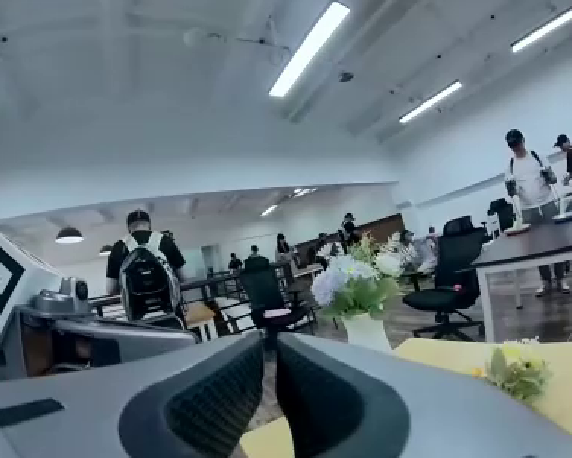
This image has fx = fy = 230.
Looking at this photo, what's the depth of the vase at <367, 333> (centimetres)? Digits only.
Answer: 42.3
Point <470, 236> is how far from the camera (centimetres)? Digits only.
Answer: 197.5
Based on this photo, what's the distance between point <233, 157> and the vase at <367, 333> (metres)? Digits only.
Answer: 3.630
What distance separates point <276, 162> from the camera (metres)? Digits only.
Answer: 4.028
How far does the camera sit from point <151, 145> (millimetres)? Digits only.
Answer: 2977
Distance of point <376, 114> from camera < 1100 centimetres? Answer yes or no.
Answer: yes
